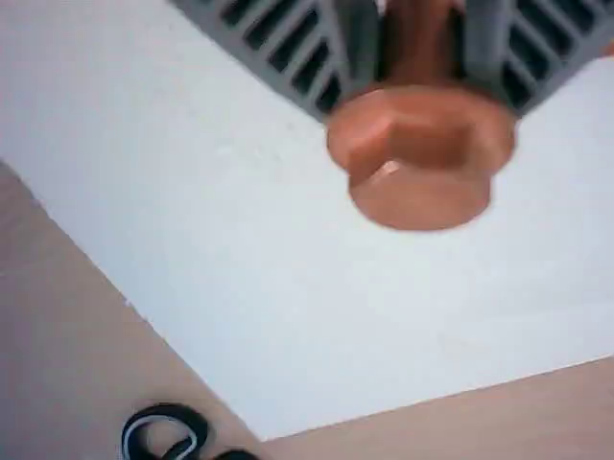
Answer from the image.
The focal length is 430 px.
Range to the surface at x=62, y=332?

About 24.8 cm.

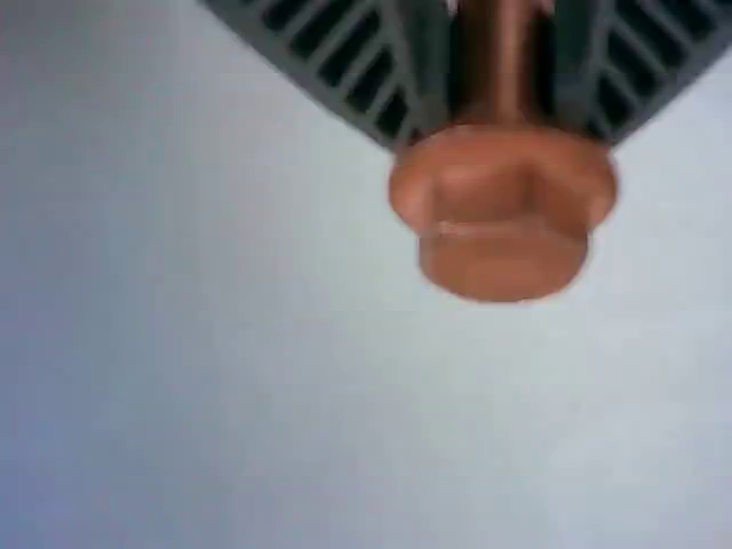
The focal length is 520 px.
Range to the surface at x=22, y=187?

About 24.2 cm.

